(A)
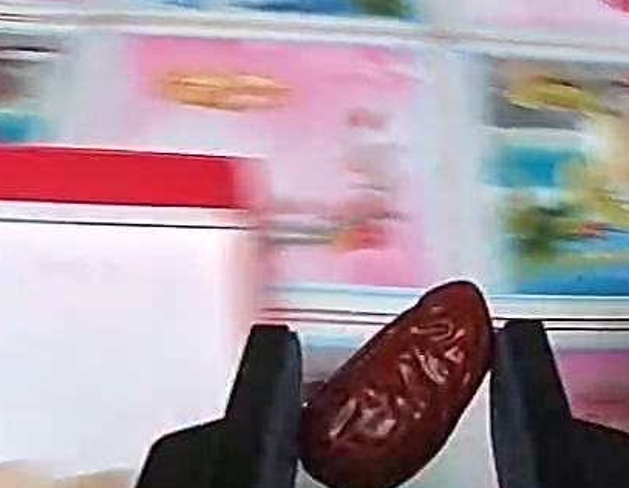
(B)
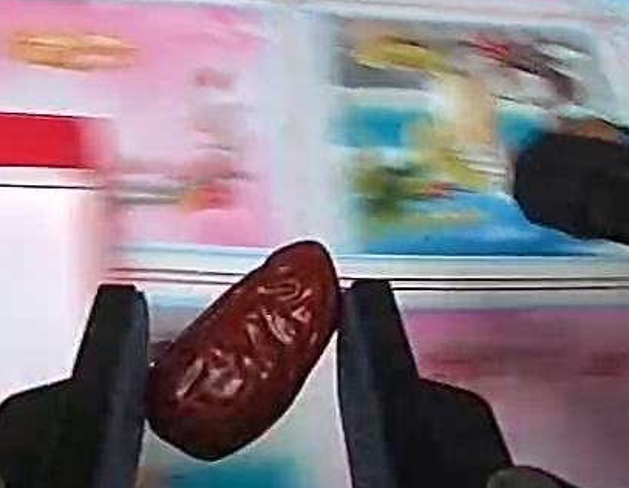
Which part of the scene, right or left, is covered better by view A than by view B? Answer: left
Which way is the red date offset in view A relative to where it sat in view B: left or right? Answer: right
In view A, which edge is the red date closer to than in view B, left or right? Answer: right
